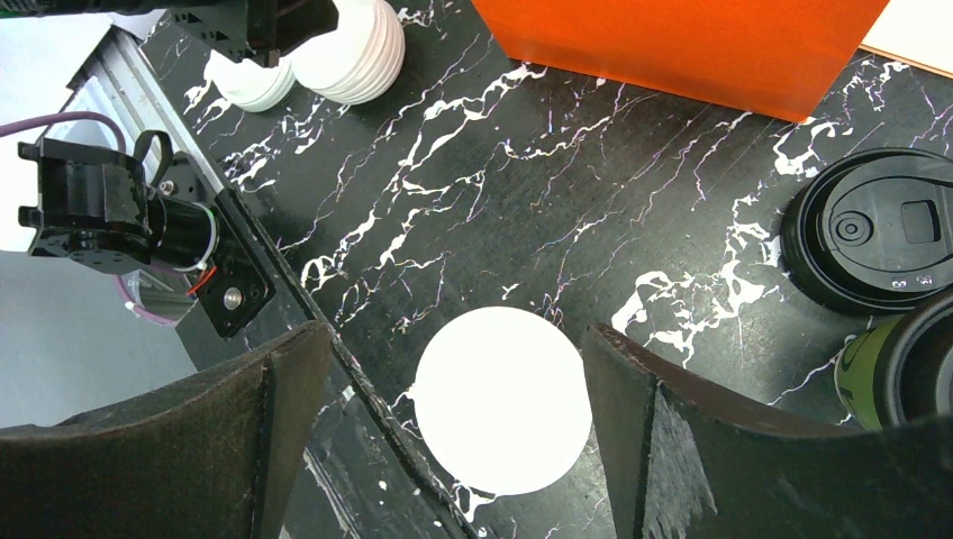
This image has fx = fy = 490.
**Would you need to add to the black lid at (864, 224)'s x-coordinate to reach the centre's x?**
No.

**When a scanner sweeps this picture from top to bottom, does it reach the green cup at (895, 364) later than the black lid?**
Yes.

